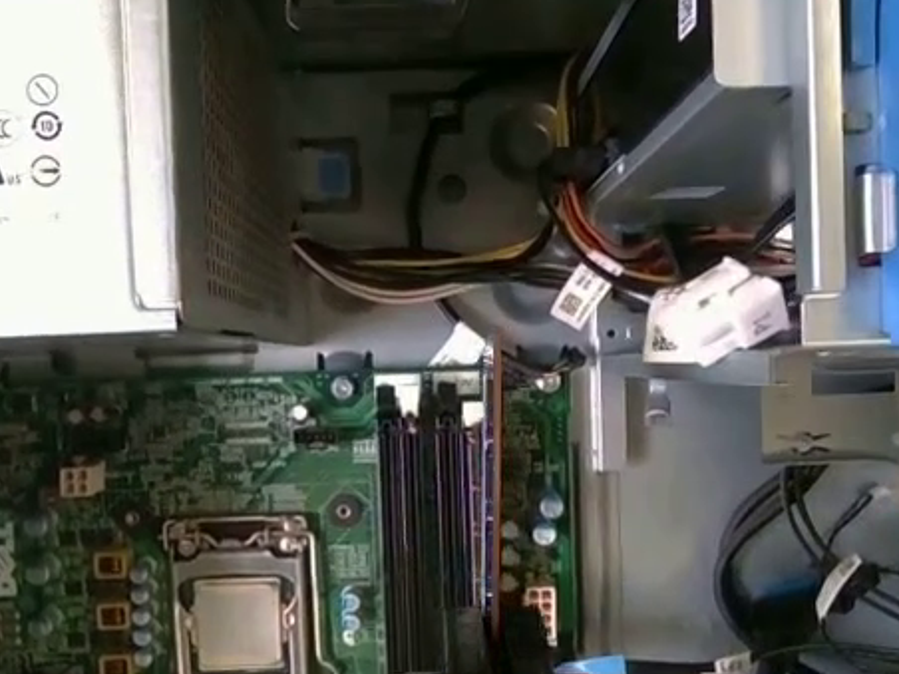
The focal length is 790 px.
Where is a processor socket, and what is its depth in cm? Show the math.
Position in the image: (245, 573)
Edge pixels: (175, 616), (318, 601)
Apparent size = sqrt((318 - 175)**2 + (616 - 601)**2) = 144 px
True size ~ 5.0 cm
Distance from the camera = focal length * true size / apparent size = 790 * 5.0 / 144 = 27.4 cm
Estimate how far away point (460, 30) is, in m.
0.251
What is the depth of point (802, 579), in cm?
29.2
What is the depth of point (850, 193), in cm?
13.2
